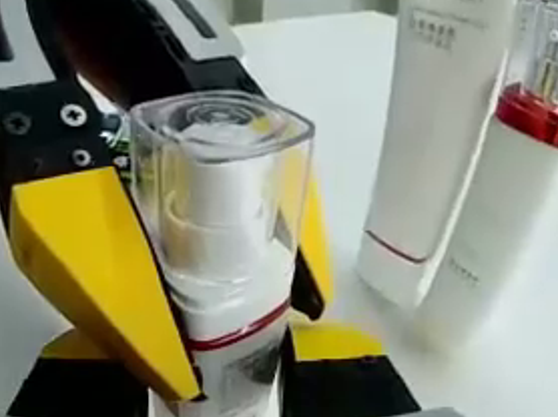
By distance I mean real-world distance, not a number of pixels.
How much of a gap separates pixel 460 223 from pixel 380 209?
1.91 inches

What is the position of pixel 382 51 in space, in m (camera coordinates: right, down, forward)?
(0.194, -0.276, 0.714)

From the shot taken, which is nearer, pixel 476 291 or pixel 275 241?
pixel 275 241

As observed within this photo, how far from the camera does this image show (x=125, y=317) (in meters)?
0.068

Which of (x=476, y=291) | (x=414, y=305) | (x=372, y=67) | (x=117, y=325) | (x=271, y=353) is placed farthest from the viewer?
(x=372, y=67)

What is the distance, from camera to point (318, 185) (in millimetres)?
325

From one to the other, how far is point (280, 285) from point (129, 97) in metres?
0.077

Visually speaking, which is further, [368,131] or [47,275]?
[368,131]

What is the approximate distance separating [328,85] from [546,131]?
1.369 feet

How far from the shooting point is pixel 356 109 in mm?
465

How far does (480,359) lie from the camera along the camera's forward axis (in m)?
0.197

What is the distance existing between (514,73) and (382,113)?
0.323 m

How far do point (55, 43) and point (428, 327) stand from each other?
0.203m

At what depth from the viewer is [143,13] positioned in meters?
0.103

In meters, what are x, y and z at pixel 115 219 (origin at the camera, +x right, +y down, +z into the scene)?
(-0.029, 0.003, 0.071)

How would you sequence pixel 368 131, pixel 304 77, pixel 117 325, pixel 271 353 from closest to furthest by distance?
pixel 117 325
pixel 271 353
pixel 368 131
pixel 304 77

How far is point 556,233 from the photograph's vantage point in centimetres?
28.9

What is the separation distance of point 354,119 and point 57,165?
0.400m

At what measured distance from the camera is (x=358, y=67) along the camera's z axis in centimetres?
60.5

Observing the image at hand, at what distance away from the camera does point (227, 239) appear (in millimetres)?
73

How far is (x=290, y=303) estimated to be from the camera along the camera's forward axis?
3.96 inches

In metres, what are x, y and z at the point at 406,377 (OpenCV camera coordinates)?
(0.063, 0.084, 0.189)

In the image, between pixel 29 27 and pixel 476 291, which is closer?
pixel 29 27
